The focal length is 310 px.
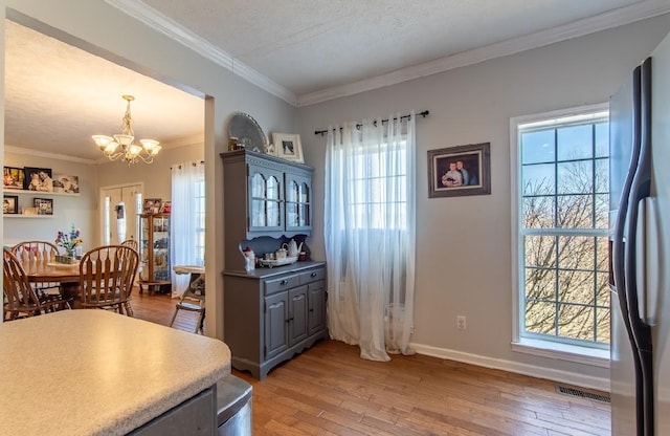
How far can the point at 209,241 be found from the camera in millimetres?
2670

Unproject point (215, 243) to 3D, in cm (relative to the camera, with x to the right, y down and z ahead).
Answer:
(-102, 22, 267)

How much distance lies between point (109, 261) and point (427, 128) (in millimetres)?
3366

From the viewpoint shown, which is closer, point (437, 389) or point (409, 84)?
point (437, 389)

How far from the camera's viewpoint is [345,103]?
3.30 meters

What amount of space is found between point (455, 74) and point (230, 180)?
2.18m

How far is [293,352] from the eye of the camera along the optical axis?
9.12ft

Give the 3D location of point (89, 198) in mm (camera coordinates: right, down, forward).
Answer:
(-5068, -400, 6484)

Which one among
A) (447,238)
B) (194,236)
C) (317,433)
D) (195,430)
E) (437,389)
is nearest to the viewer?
(195,430)

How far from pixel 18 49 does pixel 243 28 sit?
181 cm

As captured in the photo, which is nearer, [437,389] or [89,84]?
[437,389]

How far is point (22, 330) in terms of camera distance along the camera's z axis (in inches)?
36.7

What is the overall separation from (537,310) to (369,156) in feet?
6.43

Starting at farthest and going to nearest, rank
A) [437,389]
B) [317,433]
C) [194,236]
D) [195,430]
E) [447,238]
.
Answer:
1. [194,236]
2. [447,238]
3. [437,389]
4. [317,433]
5. [195,430]

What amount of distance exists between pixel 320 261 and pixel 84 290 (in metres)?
2.31

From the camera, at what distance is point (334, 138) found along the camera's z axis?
3.26 meters

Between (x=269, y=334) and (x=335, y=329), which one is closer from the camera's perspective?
(x=269, y=334)

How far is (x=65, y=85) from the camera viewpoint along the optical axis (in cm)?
308

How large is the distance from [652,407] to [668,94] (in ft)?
3.19

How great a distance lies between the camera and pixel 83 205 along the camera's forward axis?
638 cm

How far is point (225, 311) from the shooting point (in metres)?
2.66

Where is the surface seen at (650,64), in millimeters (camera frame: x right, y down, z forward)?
(1046, -508, 1041)

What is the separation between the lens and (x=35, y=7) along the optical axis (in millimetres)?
1601
